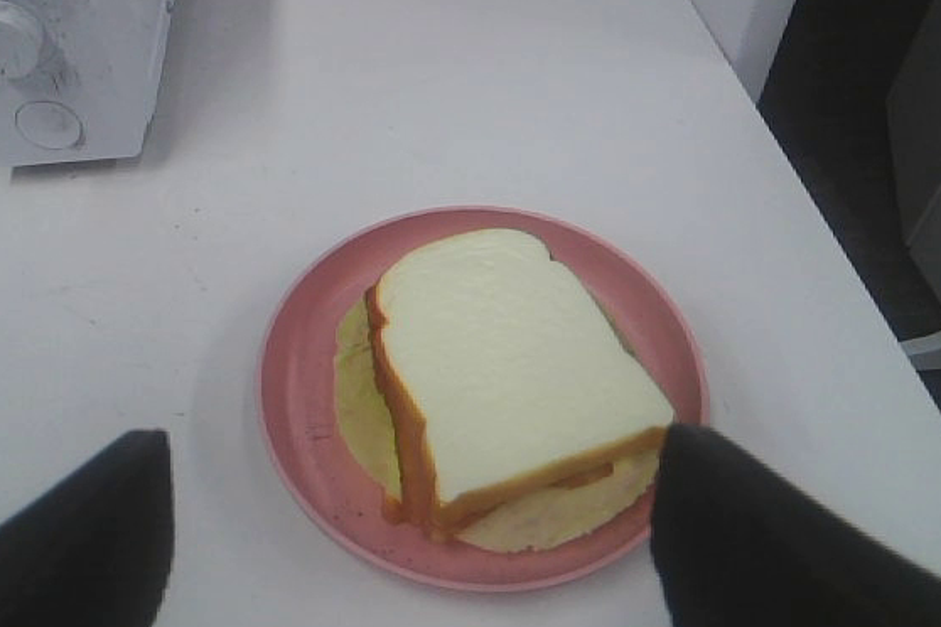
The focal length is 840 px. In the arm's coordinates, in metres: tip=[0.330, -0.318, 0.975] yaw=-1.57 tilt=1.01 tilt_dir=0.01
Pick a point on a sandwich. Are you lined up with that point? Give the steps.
Sandwich: at (505, 380)
Going straight down, the gripper lands: below the image
Gap right in the image ≈ 0.042 m
Gap up in the image ≈ 0.134 m
Image right, in the arm's axes = (cos(yaw), sin(yaw)) = (cos(-1.57), sin(-1.57)) = (0.001, -1.000)
Image up, in the arm's axes = (-sin(yaw), cos(yaw)) = (1.000, 0.001)
Move = gap right × image right + gap up × image up = 0.042 × (0.001, -1.000) + 0.134 × (1.000, 0.001) = (0.134, -0.042) m
Goal = tip + move = (0.330, -0.318) + (0.134, -0.042) = (0.464, -0.360) m
Distance to move = √(0.134² + (-0.042)²) = 0.140 m
Lined up (within 0.02 m)? 0.140 ≥ 0.02, so no
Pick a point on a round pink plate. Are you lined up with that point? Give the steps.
Round pink plate: at (302, 405)
Going straight down, the gripper lands: below the image
Gap right in the image ≈ -0.051 m
Gap up in the image ≈ 0.148 m
Image right, in the arm's axes = (cos(yaw), sin(yaw)) = (cos(-1.57), sin(-1.57)) = (0.001, -1.000)
Image up, in the arm's axes = (-sin(yaw), cos(yaw)) = (1.000, 0.001)
Move = gap right × image right + gap up × image up = -0.051 × (0.001, -1.000) + 0.148 × (1.000, 0.001) = (0.148, 0.051) m
Goal = tip + move = (0.330, -0.318) + (0.148, 0.051) = (0.478, -0.267) m
Distance to move = √(0.148² + 0.051²) = 0.157 m
Lined up (within 0.02 m)? 0.157 ≥ 0.02, so no
